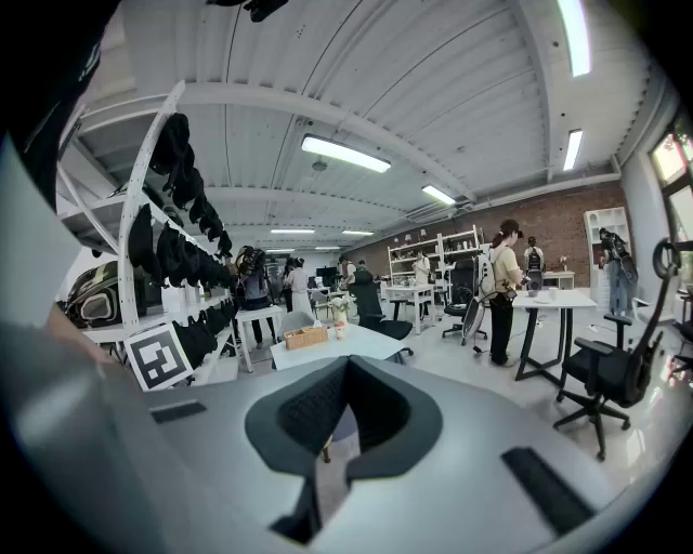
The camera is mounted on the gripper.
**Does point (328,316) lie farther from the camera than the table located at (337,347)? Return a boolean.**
true

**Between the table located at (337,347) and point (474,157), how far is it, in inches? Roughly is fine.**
Looks like 135 inches.

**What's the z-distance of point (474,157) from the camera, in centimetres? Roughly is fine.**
Around 199 centimetres.

